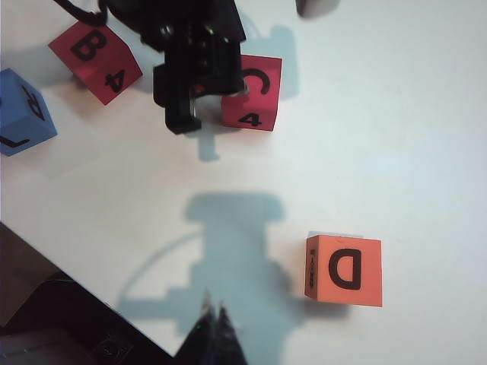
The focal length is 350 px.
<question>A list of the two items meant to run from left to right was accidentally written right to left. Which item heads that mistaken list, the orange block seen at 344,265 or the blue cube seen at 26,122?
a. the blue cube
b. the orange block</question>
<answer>b</answer>
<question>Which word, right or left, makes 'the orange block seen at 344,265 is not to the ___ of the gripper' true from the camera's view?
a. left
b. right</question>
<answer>a</answer>
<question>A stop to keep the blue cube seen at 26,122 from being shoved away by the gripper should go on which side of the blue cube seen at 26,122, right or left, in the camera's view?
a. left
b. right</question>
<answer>a</answer>
